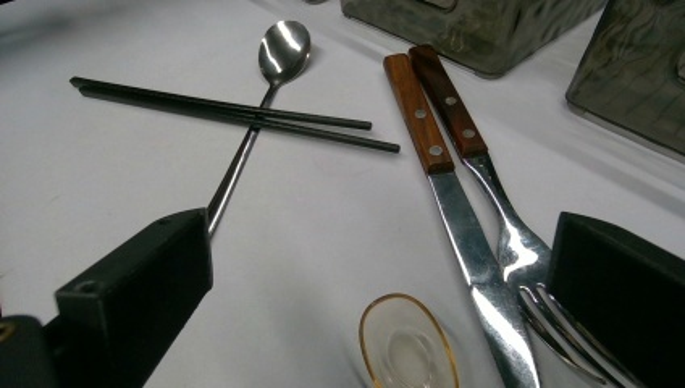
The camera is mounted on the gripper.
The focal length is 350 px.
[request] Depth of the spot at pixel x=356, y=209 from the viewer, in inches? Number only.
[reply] 6.3
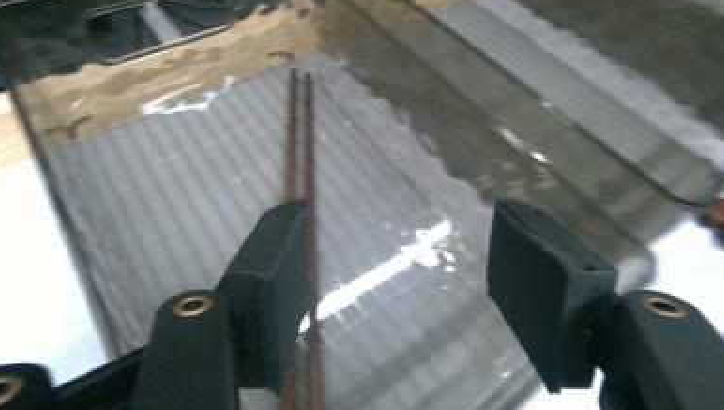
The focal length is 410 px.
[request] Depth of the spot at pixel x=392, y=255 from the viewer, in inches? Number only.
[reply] 8.4
